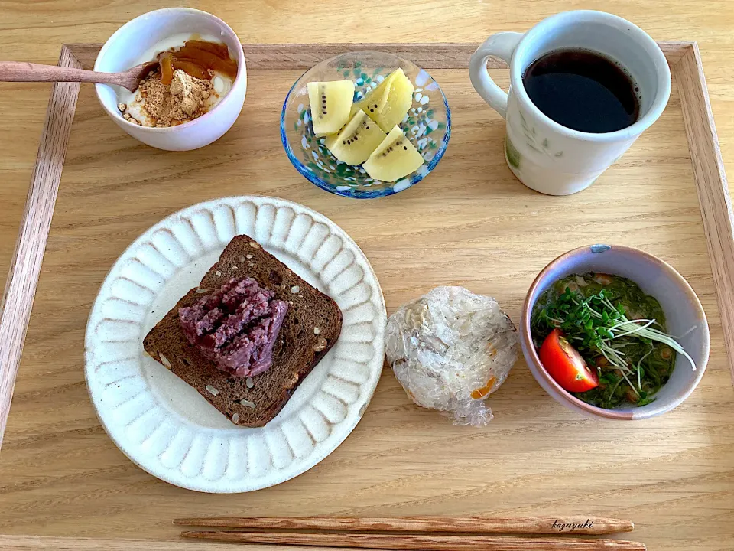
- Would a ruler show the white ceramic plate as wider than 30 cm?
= No
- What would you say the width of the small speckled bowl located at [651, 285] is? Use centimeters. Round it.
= 10
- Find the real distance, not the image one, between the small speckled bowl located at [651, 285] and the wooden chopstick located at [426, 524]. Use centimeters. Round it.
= 17
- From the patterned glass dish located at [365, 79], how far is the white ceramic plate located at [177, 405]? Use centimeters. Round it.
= 23
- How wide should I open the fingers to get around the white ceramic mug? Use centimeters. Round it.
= 9
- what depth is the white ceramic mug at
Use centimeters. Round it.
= 47
